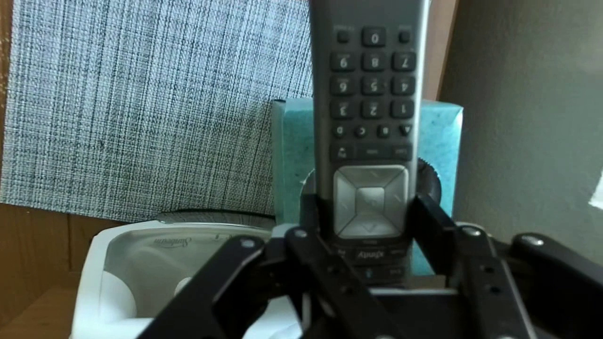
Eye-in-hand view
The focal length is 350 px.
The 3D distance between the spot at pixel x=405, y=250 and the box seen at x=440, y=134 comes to 99 mm.
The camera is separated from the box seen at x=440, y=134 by 223 mm.
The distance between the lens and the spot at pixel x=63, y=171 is 306 mm.
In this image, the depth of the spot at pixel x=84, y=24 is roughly 281 mm.
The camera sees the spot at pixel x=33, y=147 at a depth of 297 mm.
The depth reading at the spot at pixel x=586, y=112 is 329 mm.
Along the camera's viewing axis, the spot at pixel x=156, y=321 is 84 mm out.
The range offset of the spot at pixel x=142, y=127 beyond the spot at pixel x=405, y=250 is 151 mm.
